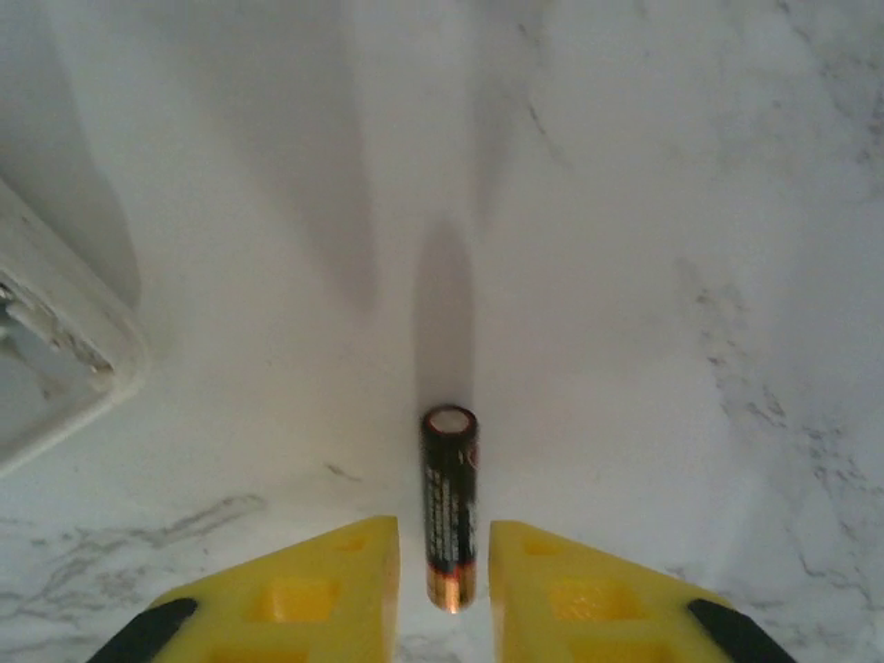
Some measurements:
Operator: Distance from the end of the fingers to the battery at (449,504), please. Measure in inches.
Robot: 0.3 inches
